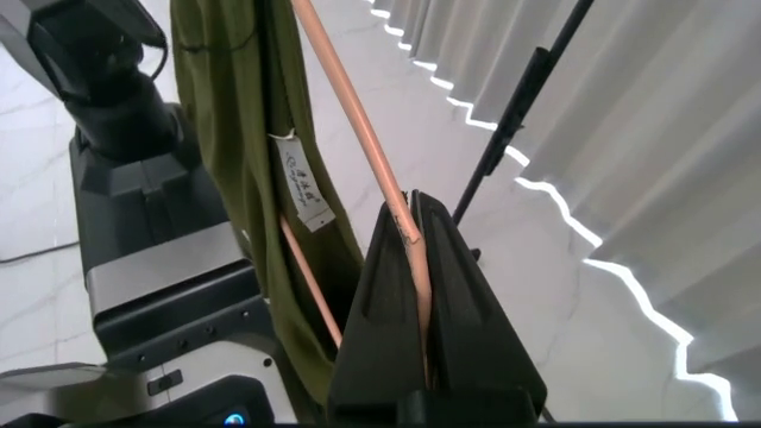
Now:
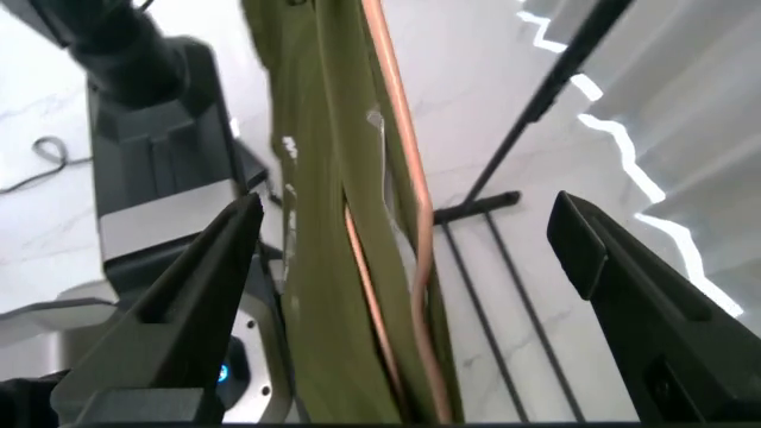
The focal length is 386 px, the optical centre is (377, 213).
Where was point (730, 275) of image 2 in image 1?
[676, 305]
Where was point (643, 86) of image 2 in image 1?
[564, 149]
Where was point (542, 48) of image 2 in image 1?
[474, 125]
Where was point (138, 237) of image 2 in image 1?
[134, 285]
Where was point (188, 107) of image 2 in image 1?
[181, 161]
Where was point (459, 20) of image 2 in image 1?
[399, 107]
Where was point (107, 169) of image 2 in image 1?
[96, 224]
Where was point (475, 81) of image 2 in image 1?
[420, 156]
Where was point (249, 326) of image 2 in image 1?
[265, 364]
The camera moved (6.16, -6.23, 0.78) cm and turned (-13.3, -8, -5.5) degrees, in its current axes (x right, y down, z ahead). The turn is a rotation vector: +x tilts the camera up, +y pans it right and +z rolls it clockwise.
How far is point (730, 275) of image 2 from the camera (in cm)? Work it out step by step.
Match in image 1: (676, 305)
Lens distortion: too large to triangulate
Depth by eye ≈ 108.0 cm
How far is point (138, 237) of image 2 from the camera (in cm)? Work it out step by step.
Match in image 1: (134, 285)
Lens distortion: small
Corrected for the turn = (134, 285) rotated by (13.3, 8, 5.5) degrees = (204, 173)
Parallax in x = 204 − 138 = 66 px
Pixels from centre = 204 − 377 = -173 px
Depth = (focal length × move right − pixels from centre × move ahead) / parallax = (386 × 6.16 − (-173) × 0.78) / 66 = (2377.76 − (-134.94)) / 66 = 2512.7 / 66 = 38.1 cm
